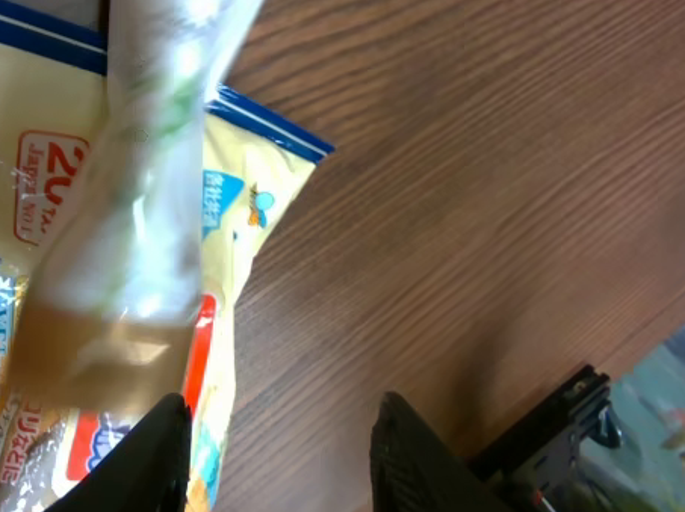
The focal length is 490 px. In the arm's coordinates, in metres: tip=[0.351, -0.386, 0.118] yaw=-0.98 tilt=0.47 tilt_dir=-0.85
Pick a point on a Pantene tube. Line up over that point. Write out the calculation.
Pantene tube: at (100, 351)
Spot straight below the gripper: (153, 254)
Offset right in the picture ≈ -0.021 m
Offset up in the picture ≈ -0.034 m
Picture right, in the arm's axes = (cos(yaw), sin(yaw)) = (cos(-0.98), sin(-0.98)) = (0.557, -0.830)
Picture up, in the arm's axes = (-sin(yaw), cos(yaw)) = (0.830, 0.557)
Move = offset right · picture right + offset up · picture up = -0.021 · (0.557, -0.830) + (-0.034) · (0.830, 0.557) = (-0.040, -0.002) m
Target = tip + move = (0.351, -0.386) + (-0.040, -0.002) = (0.311, -0.388) m
Length of the move = √((-0.040)² + (-0.002)²) = 0.040 m
Lined up before the move (within 0.02 m)? 0.040 ≥ 0.02, so no
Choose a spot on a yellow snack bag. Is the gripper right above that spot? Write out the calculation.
Yellow snack bag: at (14, 449)
Spot straight below the gripper: (153, 254)
Offset right in the picture ≈ -0.055 m
Offset up in the picture ≈ -0.067 m
Picture right, in the arm's axes = (cos(yaw), sin(yaw)) = (cos(-0.98), sin(-0.98)) = (0.557, -0.830)
Picture up, in the arm's axes = (-sin(yaw), cos(yaw)) = (0.830, 0.557)
Move = offset right · picture right + offset up · picture up = -0.055 · (0.557, -0.830) + (-0.067) · (0.830, 0.557) = (-0.086, 0.008) m
Target = tip + move = (0.351, -0.386) + (-0.086, 0.008) = (0.265, -0.378) m
Length of the move = √((-0.086)² + 0.008²) = 0.086 m
Lined up (within 0.02 m)? 0.086 ≥ 0.02, so no
